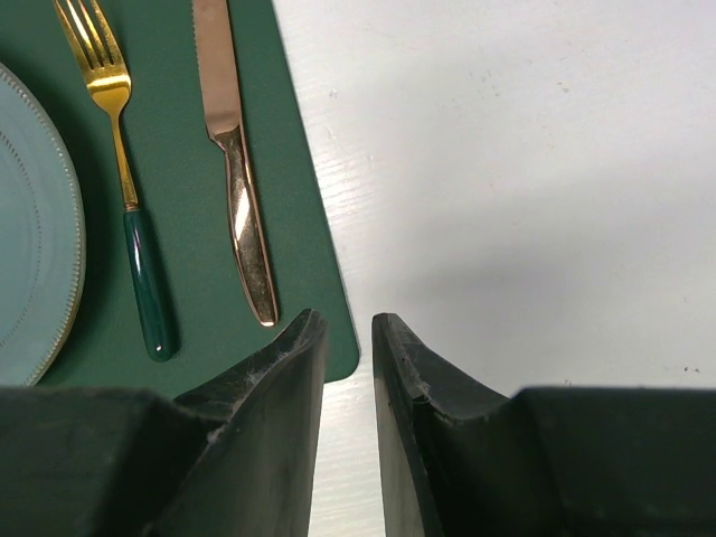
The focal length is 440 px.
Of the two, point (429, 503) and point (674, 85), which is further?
point (674, 85)

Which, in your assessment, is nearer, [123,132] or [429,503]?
[429,503]

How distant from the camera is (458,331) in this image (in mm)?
234

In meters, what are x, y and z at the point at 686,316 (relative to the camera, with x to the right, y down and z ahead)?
(0.174, 0.027, 0.228)

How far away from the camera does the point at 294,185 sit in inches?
9.01

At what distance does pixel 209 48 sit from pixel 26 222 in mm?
132

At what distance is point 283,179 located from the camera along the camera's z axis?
9.01 inches

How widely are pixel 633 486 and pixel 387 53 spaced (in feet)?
0.748

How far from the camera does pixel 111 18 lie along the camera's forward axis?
22.4 centimetres

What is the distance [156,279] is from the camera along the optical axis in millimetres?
231

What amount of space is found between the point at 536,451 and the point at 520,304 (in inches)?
8.42

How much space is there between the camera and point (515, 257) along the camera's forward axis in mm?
229

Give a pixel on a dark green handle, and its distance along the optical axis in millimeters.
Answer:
(149,285), 229 millimeters

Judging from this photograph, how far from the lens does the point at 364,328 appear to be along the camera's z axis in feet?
0.772

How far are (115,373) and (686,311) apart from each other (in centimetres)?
31.0

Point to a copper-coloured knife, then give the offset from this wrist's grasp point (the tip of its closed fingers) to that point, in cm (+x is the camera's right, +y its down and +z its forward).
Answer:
[241, 214], offset (-5.6, -4.5, 7.7)

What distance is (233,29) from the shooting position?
223 millimetres

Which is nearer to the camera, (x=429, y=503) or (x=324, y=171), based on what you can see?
(x=429, y=503)

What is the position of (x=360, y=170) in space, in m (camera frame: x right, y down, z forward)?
(0.003, -0.049, 0.227)
